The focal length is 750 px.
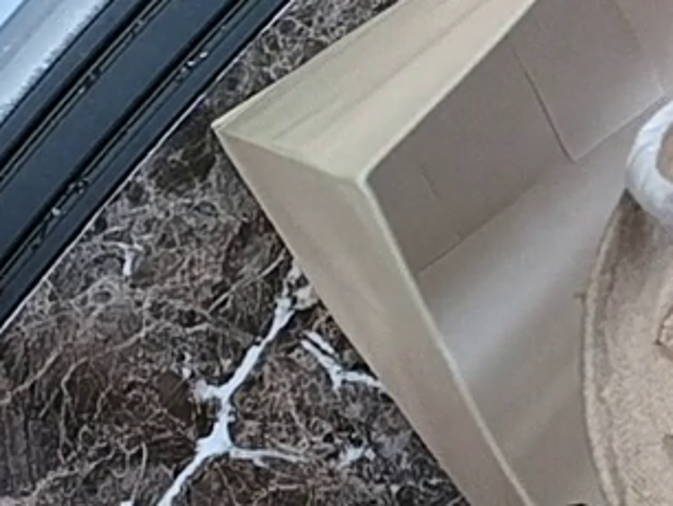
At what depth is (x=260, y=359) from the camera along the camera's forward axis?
1.152ft

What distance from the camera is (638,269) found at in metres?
0.084

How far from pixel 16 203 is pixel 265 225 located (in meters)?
0.114

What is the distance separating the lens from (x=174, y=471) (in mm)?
353

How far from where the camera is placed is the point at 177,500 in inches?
13.99

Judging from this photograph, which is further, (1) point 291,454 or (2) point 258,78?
(1) point 291,454

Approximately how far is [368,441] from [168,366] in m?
0.105

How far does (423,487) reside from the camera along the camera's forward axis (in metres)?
0.377

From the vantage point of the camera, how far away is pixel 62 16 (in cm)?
30.8

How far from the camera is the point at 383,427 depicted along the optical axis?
368mm

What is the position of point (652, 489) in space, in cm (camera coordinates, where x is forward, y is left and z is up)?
(7.7, -3.5, -2.7)

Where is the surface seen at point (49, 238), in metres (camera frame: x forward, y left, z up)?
(0.326, 0.130, 0.005)

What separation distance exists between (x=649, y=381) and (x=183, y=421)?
0.977 feet

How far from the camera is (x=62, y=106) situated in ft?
1.064

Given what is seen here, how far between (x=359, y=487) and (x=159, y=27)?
242mm

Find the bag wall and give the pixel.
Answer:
[429, 282]
